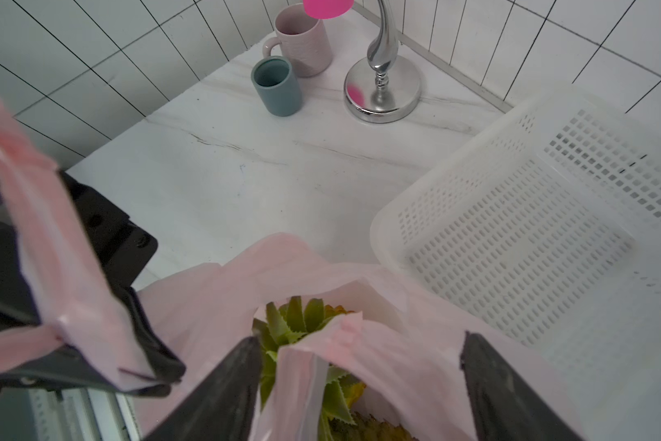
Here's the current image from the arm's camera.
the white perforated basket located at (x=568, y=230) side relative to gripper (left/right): Right
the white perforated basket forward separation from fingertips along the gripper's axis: 10.6 in
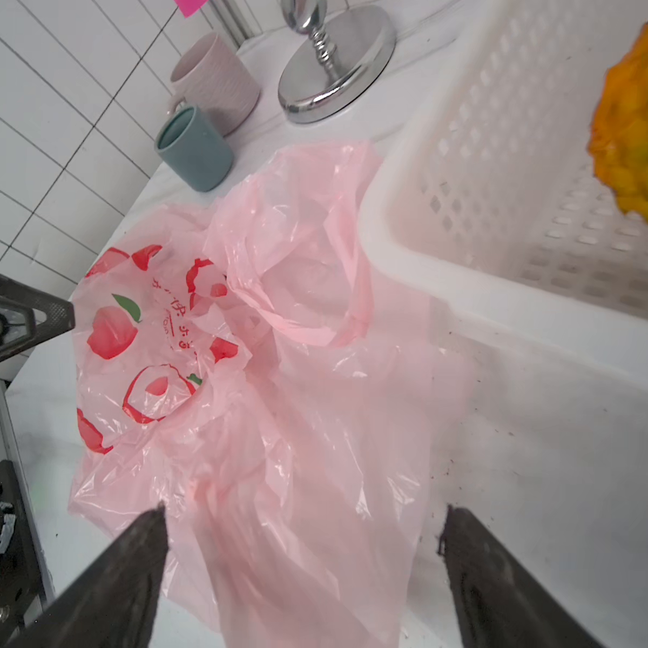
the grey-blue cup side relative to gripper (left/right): Left
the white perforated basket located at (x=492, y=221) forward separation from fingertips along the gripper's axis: 6.0 in
